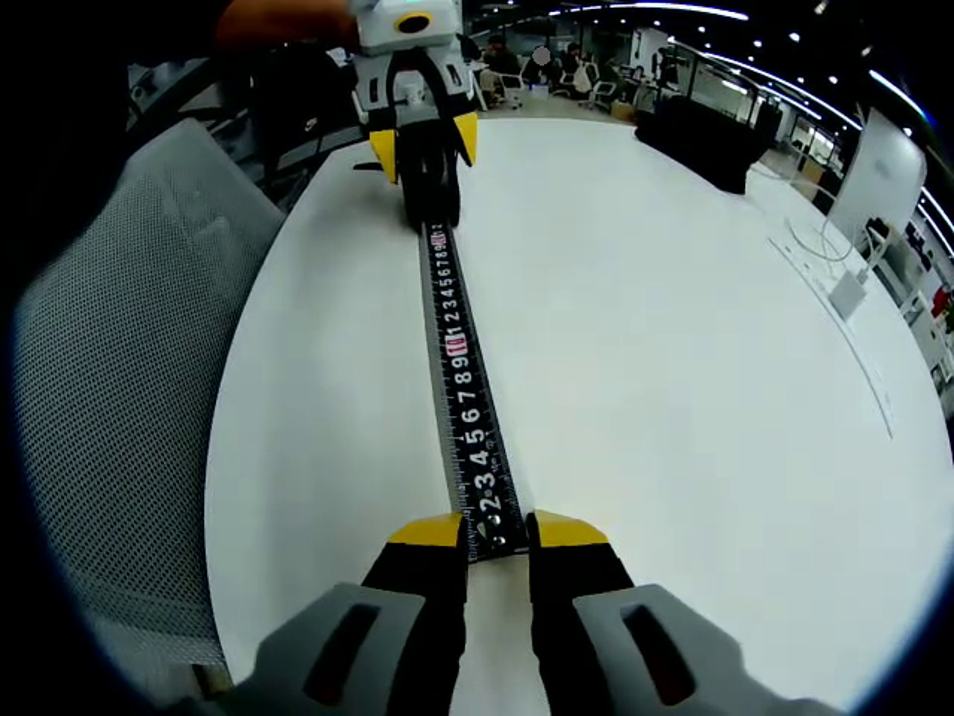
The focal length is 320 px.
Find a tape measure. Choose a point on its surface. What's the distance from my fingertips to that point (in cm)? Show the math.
Where the fingertips would meet: pixel (497, 511), depth ≈ 12.5 cm
Tape measure: pixel (471, 440), depth ≈ 13.7 cm
Forward = object depth − fingertip depth = 13.7 − 12.5 = 1.2 cm
Right of the fingertips ≈ -1.1 cm
Down from the fingertips ≈ -2.9 cm
Total distance = √(forward² + right² + down²) = √(1.2² + (-1.1)² + (-2.9)²) = 3.3 cm
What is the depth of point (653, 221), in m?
0.25
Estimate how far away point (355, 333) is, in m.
0.18
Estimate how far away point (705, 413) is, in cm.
14.7
